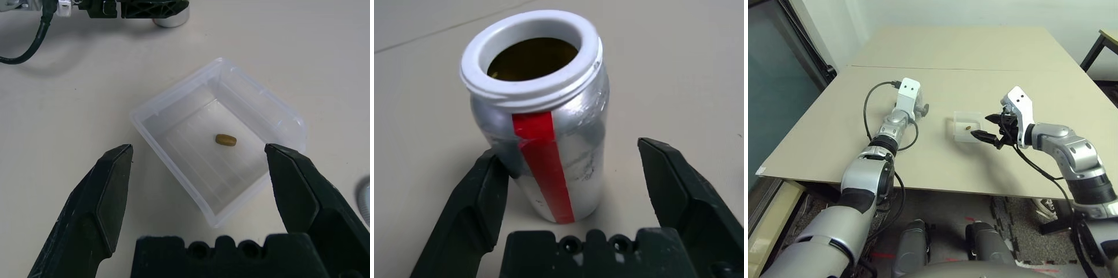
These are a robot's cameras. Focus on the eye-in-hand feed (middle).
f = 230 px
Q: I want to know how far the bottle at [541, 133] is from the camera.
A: About 7.4 centimetres.
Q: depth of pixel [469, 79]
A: 7.0 centimetres, roughly.
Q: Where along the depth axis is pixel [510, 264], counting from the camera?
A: I'd say 5.9 centimetres.
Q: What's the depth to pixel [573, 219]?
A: Looks like 14.5 centimetres.
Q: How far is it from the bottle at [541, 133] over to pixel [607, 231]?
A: My estimate is 10.3 centimetres.
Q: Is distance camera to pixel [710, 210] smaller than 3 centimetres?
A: no
